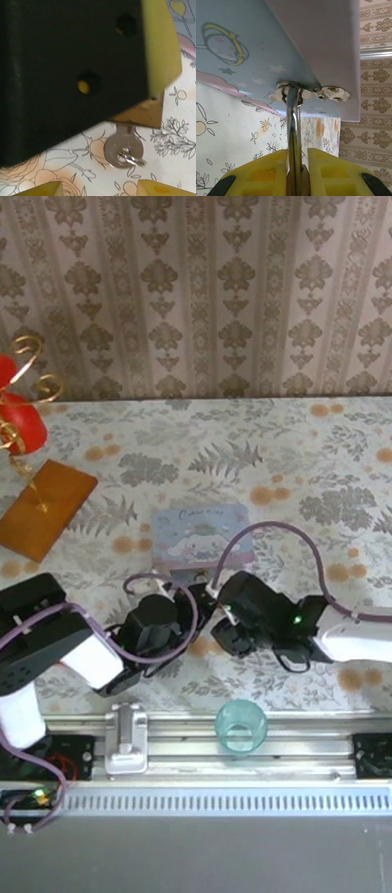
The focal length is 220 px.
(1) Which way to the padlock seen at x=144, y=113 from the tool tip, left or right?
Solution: right
